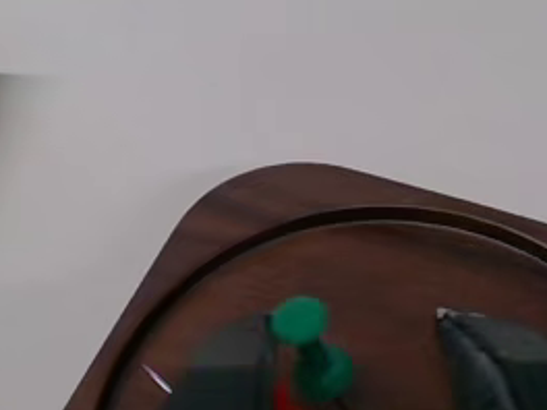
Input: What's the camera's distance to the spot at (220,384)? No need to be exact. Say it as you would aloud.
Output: Eight centimetres.
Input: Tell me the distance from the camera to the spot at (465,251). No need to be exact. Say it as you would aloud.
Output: Fourteen centimetres.
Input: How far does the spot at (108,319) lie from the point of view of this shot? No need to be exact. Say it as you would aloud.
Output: Fourteen centimetres.
